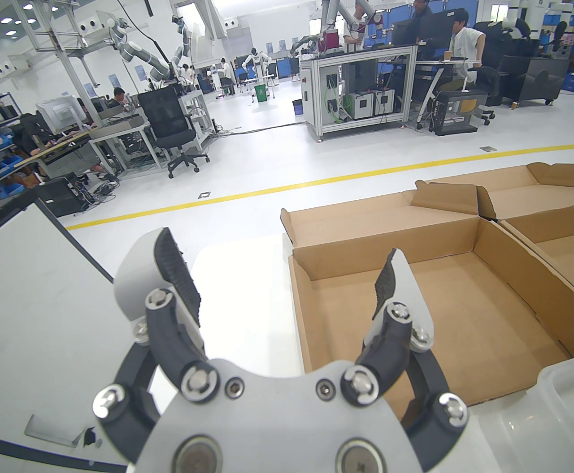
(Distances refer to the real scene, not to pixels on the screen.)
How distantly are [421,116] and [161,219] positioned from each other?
11.240ft

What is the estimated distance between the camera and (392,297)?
8.8 centimetres

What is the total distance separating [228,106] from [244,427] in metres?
6.591

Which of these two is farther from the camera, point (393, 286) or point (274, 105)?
point (274, 105)

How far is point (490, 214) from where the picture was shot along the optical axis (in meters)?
0.326

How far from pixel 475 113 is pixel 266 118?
134.09 inches

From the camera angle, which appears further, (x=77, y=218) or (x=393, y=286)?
(x=77, y=218)

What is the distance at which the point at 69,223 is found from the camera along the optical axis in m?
2.517

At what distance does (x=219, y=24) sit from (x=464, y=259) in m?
6.151

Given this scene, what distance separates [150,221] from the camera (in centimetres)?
213.0

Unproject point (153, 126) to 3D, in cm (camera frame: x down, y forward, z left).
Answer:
(-153.5, 280.0, 169.6)

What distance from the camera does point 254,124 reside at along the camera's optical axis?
4.177m

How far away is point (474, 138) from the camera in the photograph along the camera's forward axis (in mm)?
2274

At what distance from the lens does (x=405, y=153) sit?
7.352ft

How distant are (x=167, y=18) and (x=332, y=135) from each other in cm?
343.6

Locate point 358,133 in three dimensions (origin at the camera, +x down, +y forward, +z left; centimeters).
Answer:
(-145.4, 288.5, -109.7)

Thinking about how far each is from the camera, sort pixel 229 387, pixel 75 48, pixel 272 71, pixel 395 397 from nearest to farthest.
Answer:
1. pixel 229 387
2. pixel 395 397
3. pixel 75 48
4. pixel 272 71

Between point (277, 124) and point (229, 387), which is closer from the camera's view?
point (229, 387)

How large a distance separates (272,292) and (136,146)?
4.340 m

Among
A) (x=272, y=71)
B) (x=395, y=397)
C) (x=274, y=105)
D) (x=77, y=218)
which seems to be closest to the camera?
(x=395, y=397)

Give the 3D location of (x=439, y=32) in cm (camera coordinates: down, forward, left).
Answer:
(-235.1, 216.4, -181.6)

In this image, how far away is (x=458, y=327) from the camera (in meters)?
0.268

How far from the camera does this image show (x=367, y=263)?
1.189ft
